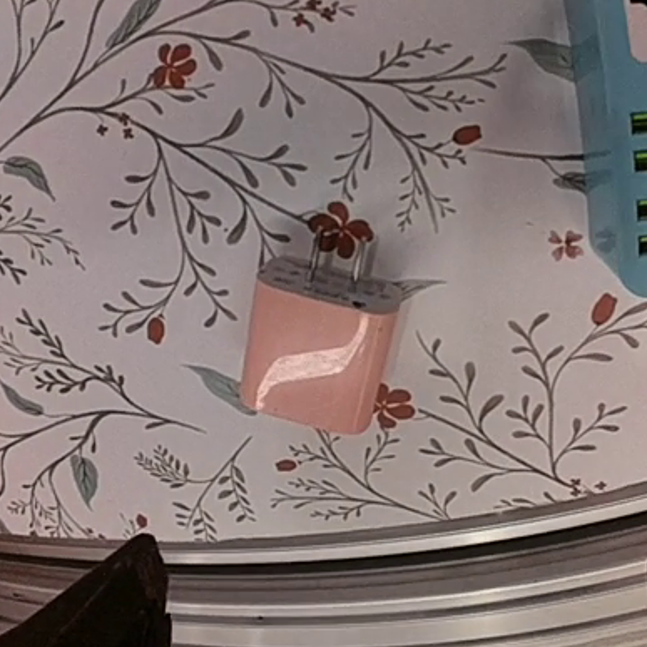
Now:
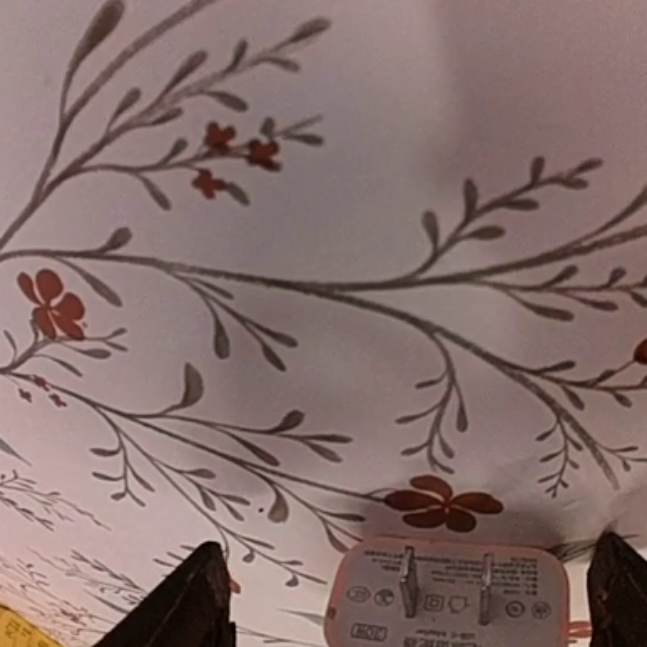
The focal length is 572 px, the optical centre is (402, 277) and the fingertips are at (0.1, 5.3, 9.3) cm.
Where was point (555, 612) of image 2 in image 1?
[393, 300]
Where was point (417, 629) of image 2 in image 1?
[312, 285]
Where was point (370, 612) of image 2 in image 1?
[285, 275]
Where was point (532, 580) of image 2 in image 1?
[380, 288]
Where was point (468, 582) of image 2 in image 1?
[343, 278]
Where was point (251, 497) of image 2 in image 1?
[225, 217]
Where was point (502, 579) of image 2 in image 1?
[363, 283]
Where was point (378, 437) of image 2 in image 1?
[322, 168]
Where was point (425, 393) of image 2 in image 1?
[354, 141]
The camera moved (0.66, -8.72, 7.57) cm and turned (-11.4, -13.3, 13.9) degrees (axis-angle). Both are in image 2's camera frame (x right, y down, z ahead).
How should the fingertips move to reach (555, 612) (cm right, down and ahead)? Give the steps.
Same point in image 1: (393, 300)
Lens distortion: too large to triangulate
Depth by eye ≈ 8.4 cm
Right of the camera ≈ 2.6 cm
Down from the camera ≈ 5.7 cm
From the fingertips = (right, down, depth) - fingertips = (2.6, 5.7, 8.4) - (0.1, 5.3, 9.3) = (2.5, 0.4, -0.9) cm
Between the fingers? maybe
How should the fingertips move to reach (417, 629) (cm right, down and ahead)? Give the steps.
Same point in image 1: (312, 285)
Lens distortion: too large to triangulate
Depth by eye ≈ 8.4 cm
Right of the camera ≈ 0.2 cm
Down from the camera ≈ 5.9 cm
From the fingertips = (right, down, depth) - fingertips = (0.2, 5.9, 8.4) - (0.1, 5.3, 9.3) = (0.1, 0.6, -0.9) cm
Between the fingers? yes
